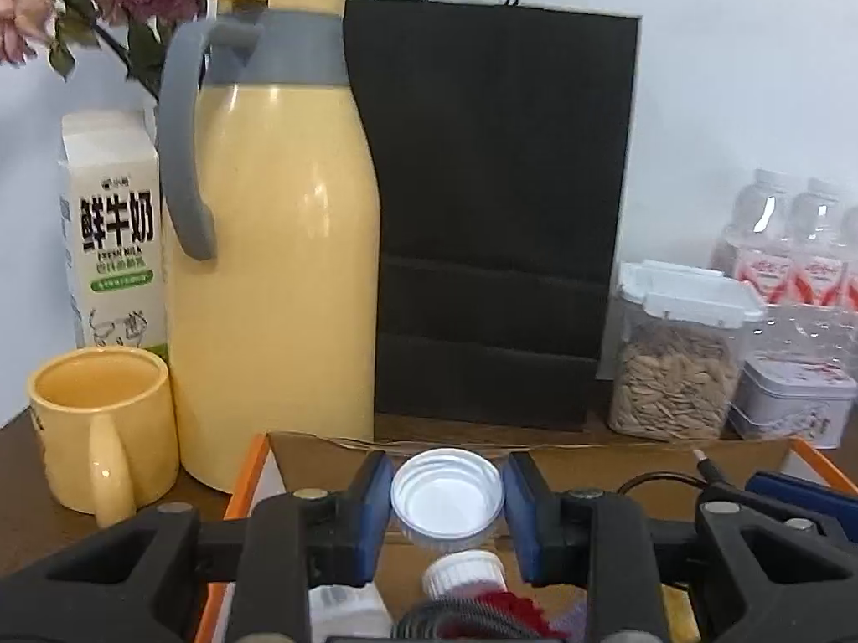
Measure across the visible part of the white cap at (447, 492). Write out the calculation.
Real size: about 2.3 cm
Edge pixels: (432, 549), (459, 449)
Size in pixels = sqrt((459 - 432)^2 + (549 - 449)^2) = 104 px
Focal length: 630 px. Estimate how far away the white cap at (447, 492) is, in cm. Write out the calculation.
Depth = focal length * real size / size in pixels = 630 * 2.3 / 104 = 13.9 cm
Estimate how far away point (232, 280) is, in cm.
32.9
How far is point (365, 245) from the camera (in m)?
0.38
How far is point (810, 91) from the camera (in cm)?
51.3
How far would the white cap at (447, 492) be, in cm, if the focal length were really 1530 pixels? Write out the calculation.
Depth = focal length * real size / size in pixels = 1530 * 2.3 / 104 = 33.8 cm
